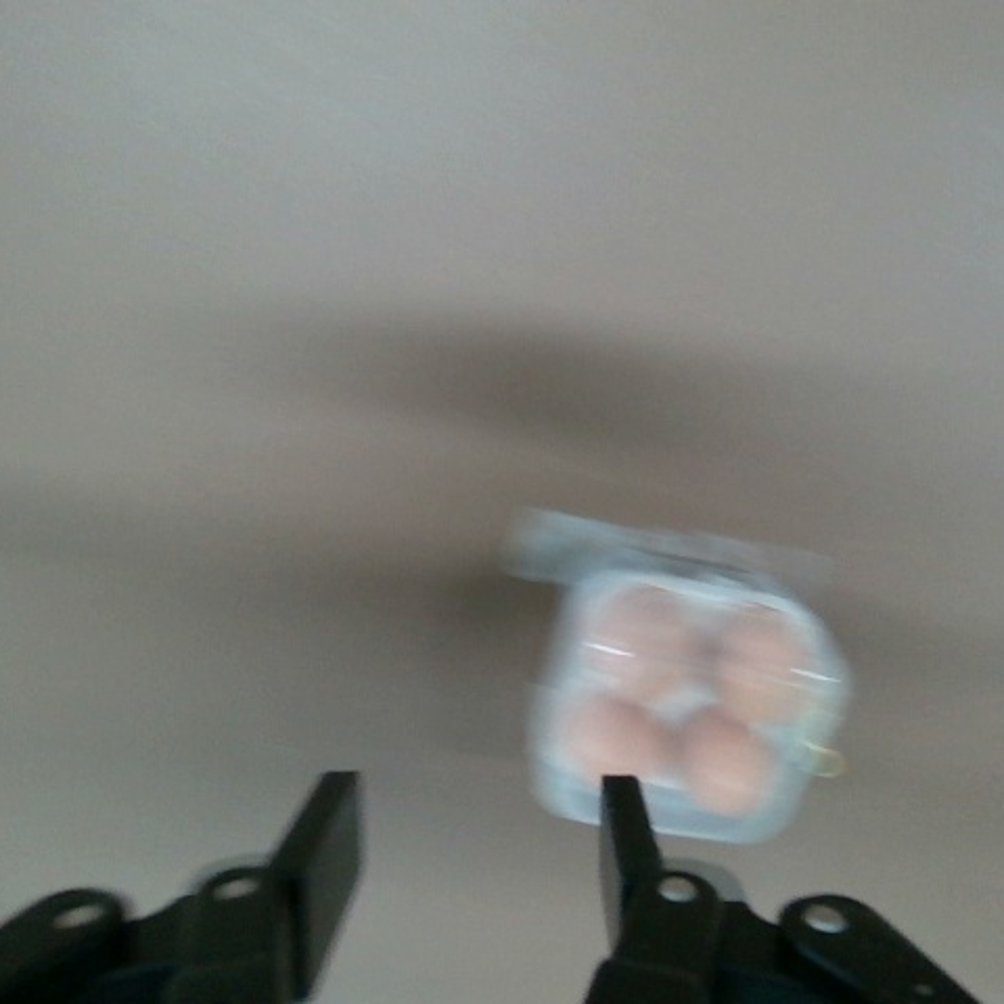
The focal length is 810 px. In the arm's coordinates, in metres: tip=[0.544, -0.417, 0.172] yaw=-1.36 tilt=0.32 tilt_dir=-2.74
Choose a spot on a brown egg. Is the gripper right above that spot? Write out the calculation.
Brown egg: at (724, 762)
Going straight down, the gripper lands at: (473, 496)
Offset right in the image ≈ 0.100 m
Offset up in the image ≈ -0.111 m
Image right, in the arm's axes = (cos(yaw), sin(yaw)) = (cos(-1.36), sin(-1.36)) = (0.209, -0.978)
Image up, in the arm's axes = (-sin(yaw), cos(yaw)) = (0.978, 0.209)
Move = offset right · image right + offset up · image up = 0.100 · (0.209, -0.978) + (-0.111) · (0.978, 0.209) = (-0.088, -0.121) m
Target = tip + move = (0.544, -0.417) + (-0.088, -0.121) = (0.456, -0.538) m
Length of the move = √((-0.088)² + (-0.121)²) = 0.150 m
Lined up (within 0.02 m)? 0.150 ≥ 0.02, so no
